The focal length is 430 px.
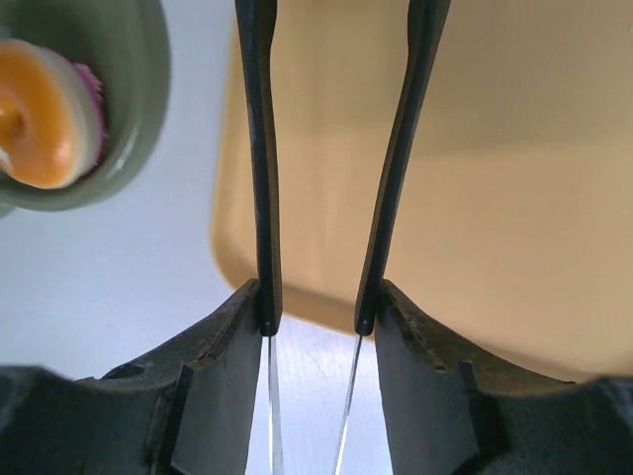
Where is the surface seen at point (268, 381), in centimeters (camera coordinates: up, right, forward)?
(-8.3, -2.8, 24.6)

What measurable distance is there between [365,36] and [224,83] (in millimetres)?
71

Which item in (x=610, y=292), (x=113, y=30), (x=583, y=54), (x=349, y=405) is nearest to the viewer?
(x=583, y=54)

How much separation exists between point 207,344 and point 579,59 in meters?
0.173

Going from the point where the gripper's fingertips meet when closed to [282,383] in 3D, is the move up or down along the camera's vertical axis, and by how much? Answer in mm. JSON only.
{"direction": "down", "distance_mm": 68}

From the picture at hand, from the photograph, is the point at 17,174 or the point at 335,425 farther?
the point at 335,425

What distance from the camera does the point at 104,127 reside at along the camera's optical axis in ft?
0.718

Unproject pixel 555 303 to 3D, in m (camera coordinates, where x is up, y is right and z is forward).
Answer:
(-0.030, 0.110, 0.193)

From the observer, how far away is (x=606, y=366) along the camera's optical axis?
194mm

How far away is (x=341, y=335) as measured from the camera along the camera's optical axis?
0.230 m

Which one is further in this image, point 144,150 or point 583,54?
point 144,150

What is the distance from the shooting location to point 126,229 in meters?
0.247

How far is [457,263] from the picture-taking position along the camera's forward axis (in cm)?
20.0

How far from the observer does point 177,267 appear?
245 millimetres

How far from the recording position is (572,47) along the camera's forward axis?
0.163 m

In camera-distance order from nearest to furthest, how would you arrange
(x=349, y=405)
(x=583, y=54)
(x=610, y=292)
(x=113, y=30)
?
(x=583, y=54) → (x=610, y=292) → (x=113, y=30) → (x=349, y=405)

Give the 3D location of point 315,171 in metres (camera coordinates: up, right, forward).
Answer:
(0.032, -0.001, 0.206)

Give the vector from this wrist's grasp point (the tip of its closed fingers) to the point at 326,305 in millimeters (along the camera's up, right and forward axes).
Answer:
(-19, 4, 74)

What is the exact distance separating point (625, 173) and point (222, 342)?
0.174 m

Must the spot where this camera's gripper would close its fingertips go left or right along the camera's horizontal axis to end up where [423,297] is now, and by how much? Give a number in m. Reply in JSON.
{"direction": "right", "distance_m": 0.052}

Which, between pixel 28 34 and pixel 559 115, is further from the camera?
pixel 28 34

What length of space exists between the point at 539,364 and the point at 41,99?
0.859ft

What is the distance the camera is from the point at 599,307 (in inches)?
7.39

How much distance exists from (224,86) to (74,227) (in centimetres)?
13.0

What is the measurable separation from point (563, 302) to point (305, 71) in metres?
0.158

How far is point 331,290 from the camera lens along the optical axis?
0.221 metres

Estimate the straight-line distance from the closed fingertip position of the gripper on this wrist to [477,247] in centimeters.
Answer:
8.7
